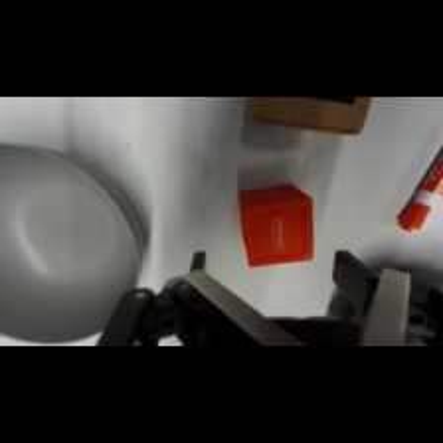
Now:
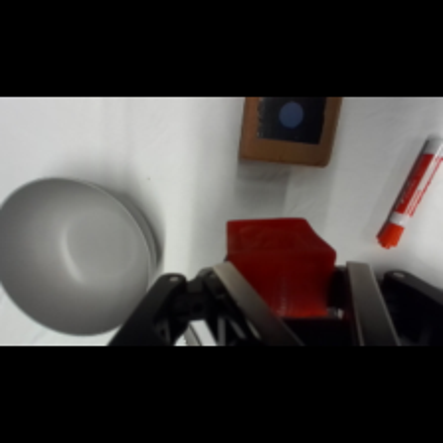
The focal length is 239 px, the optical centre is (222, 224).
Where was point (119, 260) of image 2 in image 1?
[95, 247]
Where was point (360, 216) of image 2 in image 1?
[383, 195]
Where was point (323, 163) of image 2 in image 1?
[355, 129]
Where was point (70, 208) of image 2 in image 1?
[23, 184]
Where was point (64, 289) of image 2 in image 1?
[26, 285]
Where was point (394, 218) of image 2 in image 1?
[420, 197]
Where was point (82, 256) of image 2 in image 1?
[45, 243]
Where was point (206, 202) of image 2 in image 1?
[203, 177]
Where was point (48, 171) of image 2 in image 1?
out of view
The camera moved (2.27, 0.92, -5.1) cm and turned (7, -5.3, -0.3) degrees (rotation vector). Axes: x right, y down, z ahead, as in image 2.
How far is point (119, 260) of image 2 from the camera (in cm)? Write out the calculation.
Same point in image 1: (95, 247)
Lens distortion: small
Without the rotation = (95, 247) rotated by (-7, 5.3, 0.3) degrees = (120, 275)
Disparity in y = 275 - 260 = 15 px
Pixels from centre = 275 - 224 = 51 px
Depth = (focal length × move down - pixels from centre × move ahead) / disparity = (239 × 0.92 - 51 × (-5.1)) / 15 = (219.88 - (-260.1)) / 15 = 479.98 / 15 = 32.0 cm
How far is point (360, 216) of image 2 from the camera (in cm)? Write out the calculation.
Same point in image 1: (383, 195)
Lens distortion: small
Without the rotation = (383, 195) rotated by (-7, 5.3, 0.3) degrees = (416, 224)
Disparity in x = 416 - 360 = 56 px
Pixels from centre = 416 - 222 = 194 px
Depth = (focal length × move right - pixels from centre × move ahead) / disparity = (239 × 2.27 - 194 × (-5.1)) / 56 = (542.53 - (-989.4)) / 56 = 1531.93 / 56 = 27.4 cm
